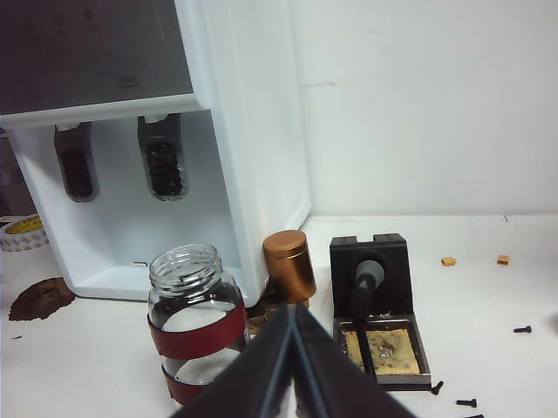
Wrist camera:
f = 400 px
If the robot's rightward approach in the camera view was meant to end in line with the bottle at x=193, y=334, which error did it make, overshot or stopped short?
Answer:
overshot
With one ping from a sonar on the camera, would it pick up the echo off the bottle at x=193, y=334 before the one off the copper-brown cylinder at x=289, y=264?
Answer:
yes
To focus on the bottle at x=193, y=334 instead of the copper-brown cylinder at x=289, y=264, should a photographer set the lens farther or nearer?
Answer:
nearer
Would 'it's to the right of the bottle at x=193, y=334' be a correct hint for locating the copper-brown cylinder at x=289, y=264 in this photo?
Answer:
yes
If this image were a map with north pointing down, which of the copper-brown cylinder at x=289, y=264 or the bottle at x=193, y=334 would lie further north?
Answer:
the bottle
